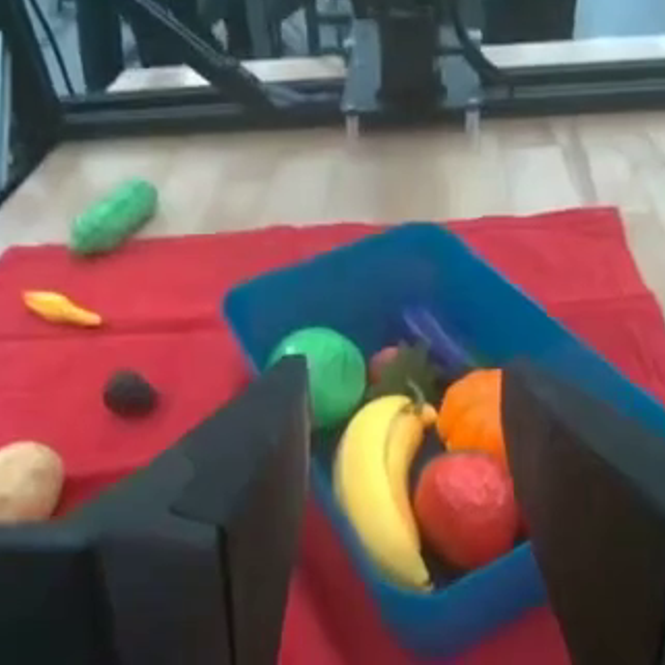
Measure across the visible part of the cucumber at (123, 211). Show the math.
Actual size ≈ 8.1 cm
Opposite edges: (70, 249), (155, 189)
Size in the image = sqrt((155 - 70)^2 + (249 - 189)^2) = 104 px
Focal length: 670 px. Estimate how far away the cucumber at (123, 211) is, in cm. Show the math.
Depth = focal length * actual size / size in the image = 670 * 8.1 / 104 = 52.2 cm
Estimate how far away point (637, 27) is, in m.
2.96
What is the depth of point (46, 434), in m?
0.36
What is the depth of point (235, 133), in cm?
64.7
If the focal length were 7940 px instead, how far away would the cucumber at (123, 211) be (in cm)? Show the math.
Depth = focal length * actual size / size in the image = 7940 * 8.1 / 104 = 618.4 cm
